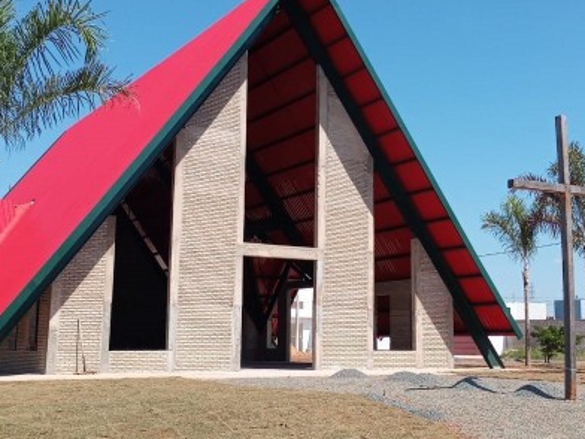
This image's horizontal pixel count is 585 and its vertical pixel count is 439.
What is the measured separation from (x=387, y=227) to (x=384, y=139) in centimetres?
399

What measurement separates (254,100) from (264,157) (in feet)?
9.05

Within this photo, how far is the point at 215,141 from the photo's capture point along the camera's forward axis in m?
27.4

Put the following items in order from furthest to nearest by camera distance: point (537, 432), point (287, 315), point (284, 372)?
point (287, 315)
point (284, 372)
point (537, 432)

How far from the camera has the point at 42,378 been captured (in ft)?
74.7

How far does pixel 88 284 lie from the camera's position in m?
25.3

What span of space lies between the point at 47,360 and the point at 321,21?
541 inches

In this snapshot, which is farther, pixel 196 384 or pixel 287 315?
pixel 287 315

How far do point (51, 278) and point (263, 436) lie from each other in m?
12.1

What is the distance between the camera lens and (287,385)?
1969 centimetres

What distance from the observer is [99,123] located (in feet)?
127

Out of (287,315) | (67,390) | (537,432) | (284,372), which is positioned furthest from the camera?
(287,315)

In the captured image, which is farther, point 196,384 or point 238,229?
point 238,229

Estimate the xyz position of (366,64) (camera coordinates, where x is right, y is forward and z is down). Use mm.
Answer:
(2453, 27687, -5121)

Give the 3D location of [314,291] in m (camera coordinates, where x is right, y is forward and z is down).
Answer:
(0.75, 28.58, 2.45)

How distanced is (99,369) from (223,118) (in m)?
8.78

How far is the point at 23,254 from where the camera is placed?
86.8 feet

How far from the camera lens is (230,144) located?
27652 millimetres

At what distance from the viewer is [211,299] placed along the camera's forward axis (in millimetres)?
26709

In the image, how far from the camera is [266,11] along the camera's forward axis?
26.0 metres

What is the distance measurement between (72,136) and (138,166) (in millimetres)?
20232

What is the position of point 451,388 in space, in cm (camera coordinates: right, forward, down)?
(351, 1841, 374)

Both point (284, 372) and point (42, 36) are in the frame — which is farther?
point (284, 372)
